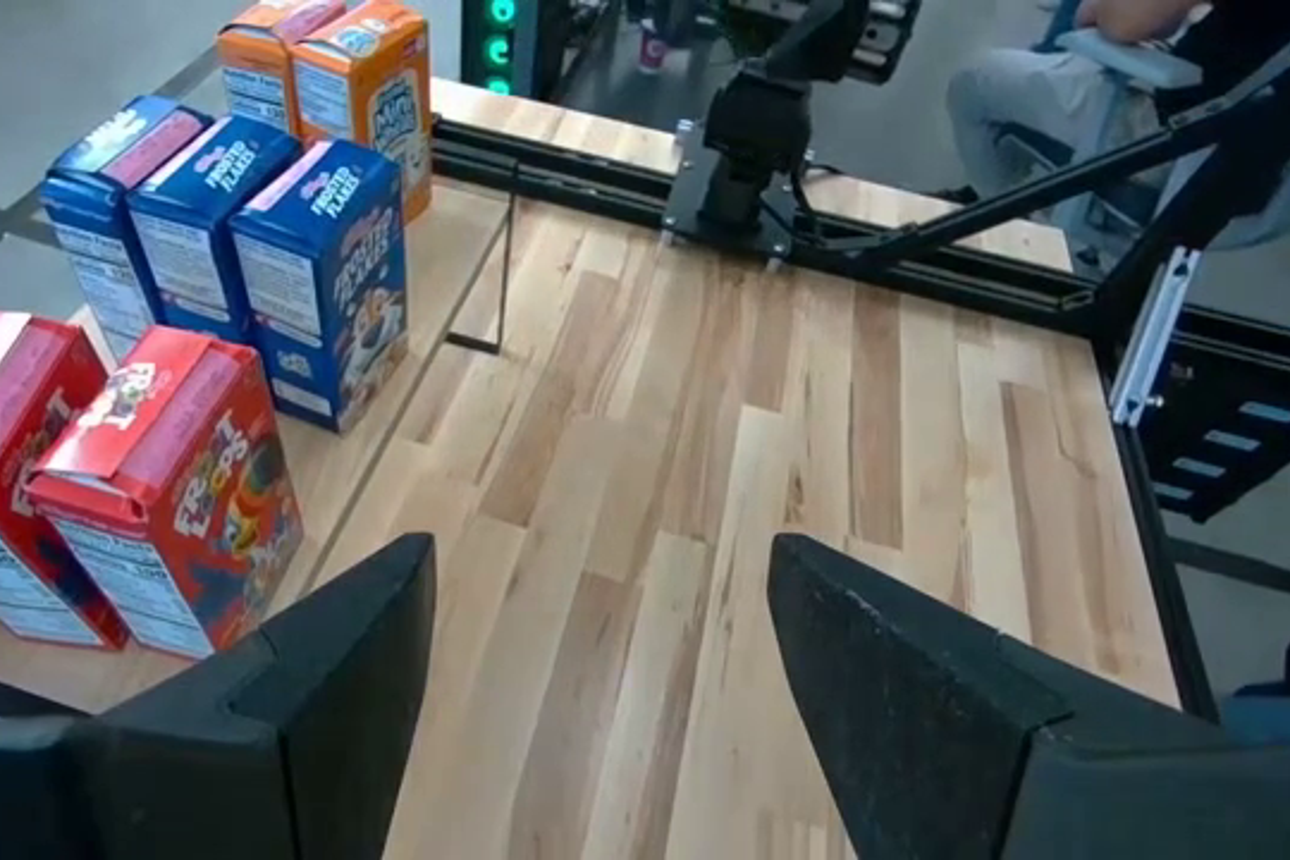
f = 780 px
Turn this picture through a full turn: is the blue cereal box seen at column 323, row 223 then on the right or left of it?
Left
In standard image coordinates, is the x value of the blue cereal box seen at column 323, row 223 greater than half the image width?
No
